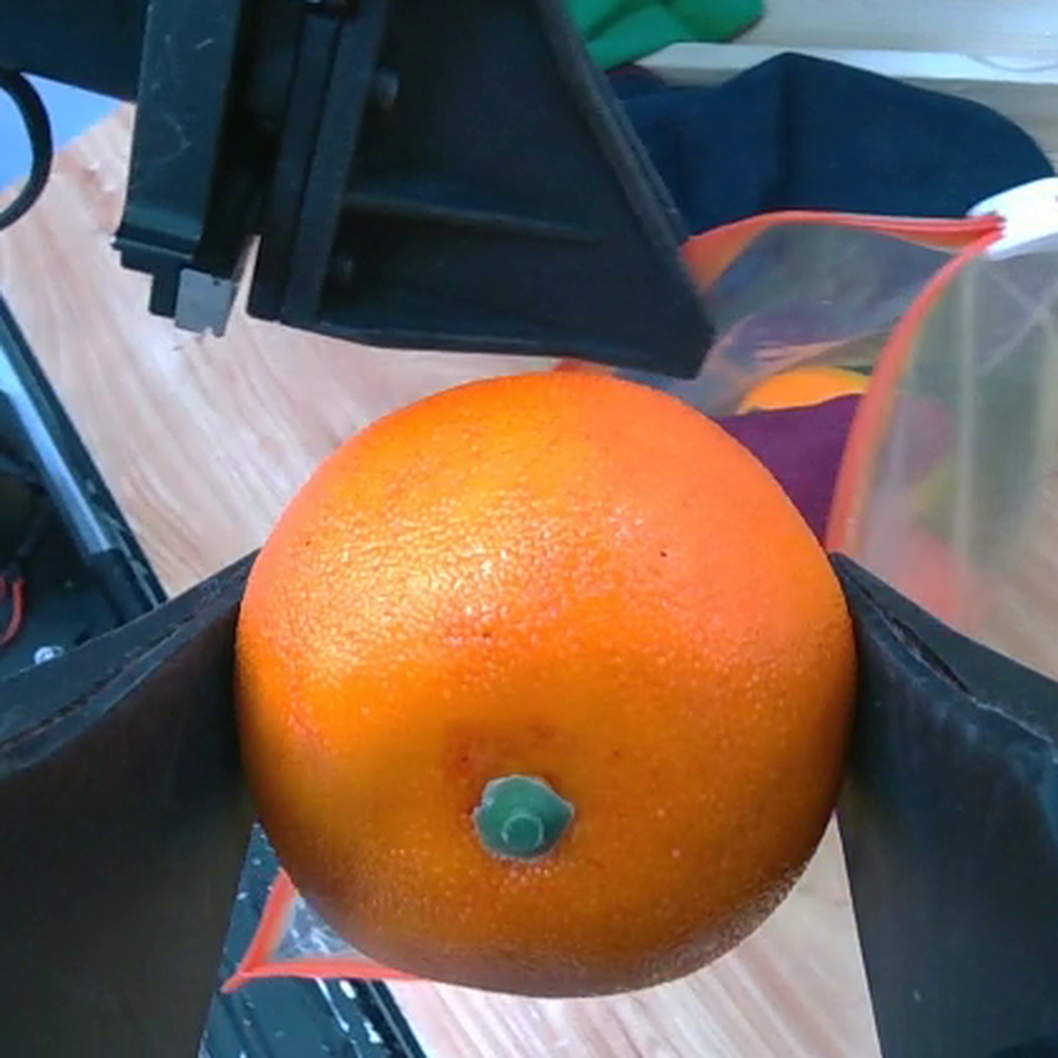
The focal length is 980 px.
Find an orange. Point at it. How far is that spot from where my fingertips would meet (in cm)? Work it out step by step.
Where the fingertips would meet: pixel (552, 578), depth ≈ 14.9 cm
Orange: pixel (545, 683), depth ≈ 9.8 cm
Forward = object depth - fingertip depth = 9.8 - 14.9 = -5.1 cm
Right of the fingertips ≈ 0.1 cm
Down from the fingertips ≈ 0.4 cm
Straight-line distance = √(forward² + right² + down²) = √((-5.1)² + 0.1² + 0.4²) = 5.1 cm
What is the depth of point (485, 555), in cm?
10.0
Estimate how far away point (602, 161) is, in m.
0.161
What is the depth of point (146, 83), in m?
0.118
